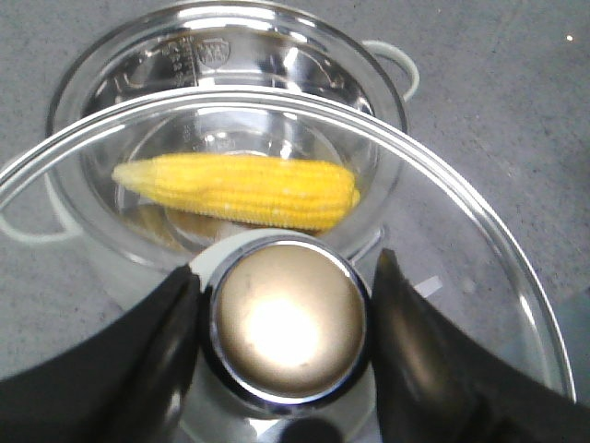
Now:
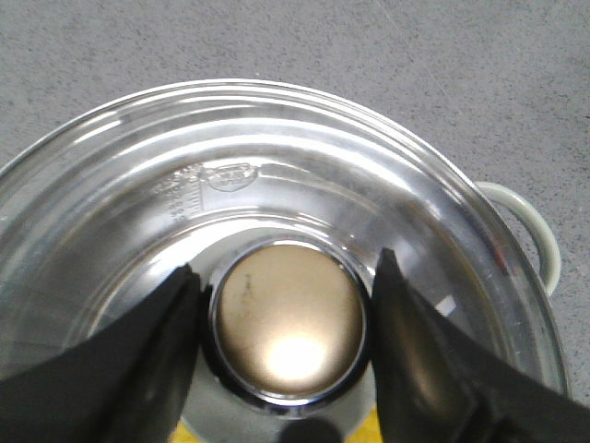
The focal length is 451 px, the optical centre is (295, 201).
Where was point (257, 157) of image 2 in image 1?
[229, 36]
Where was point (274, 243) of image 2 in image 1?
moved
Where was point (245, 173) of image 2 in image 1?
[222, 49]
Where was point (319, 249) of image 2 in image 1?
moved
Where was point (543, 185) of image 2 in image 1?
[457, 97]
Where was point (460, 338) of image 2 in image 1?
on the gripper
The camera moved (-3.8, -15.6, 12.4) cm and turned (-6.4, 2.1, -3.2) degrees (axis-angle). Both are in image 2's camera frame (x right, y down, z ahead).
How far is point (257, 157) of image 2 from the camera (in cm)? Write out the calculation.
Match in image 1: (229, 36)
Lens distortion: small
Without the rotation = (229, 36) rotated by (6.4, -2.1, 3.2) degrees = (220, -29)
Shift in y = -29 - 157 = -186 px
Pixels from centre = -29 - 201 = -230 px
Depth = (focal length × move down - pixels from centre × move ahead) / shift = (451 × (-15.6) - (-230) × 12.4) / (-186) = (-7035.6 - (-2852)) / (-186) = -4183.6 / (-186) = 22.5 cm
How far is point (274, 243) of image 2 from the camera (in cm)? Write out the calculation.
Match in image 1: it moved, so can't triangulate
Depth ≈ 11.5 cm
